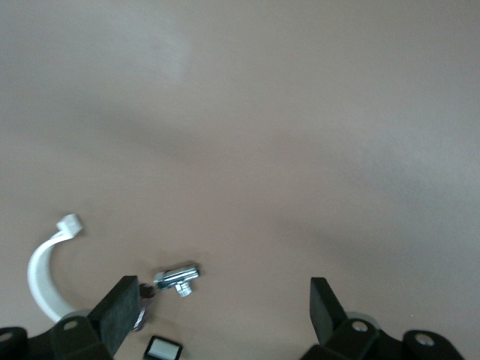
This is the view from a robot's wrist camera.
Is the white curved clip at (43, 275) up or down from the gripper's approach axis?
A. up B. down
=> B. down
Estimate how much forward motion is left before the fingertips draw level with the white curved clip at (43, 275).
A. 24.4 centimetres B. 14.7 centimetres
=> A. 24.4 centimetres
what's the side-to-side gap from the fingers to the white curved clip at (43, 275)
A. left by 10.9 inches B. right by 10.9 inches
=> A. left by 10.9 inches
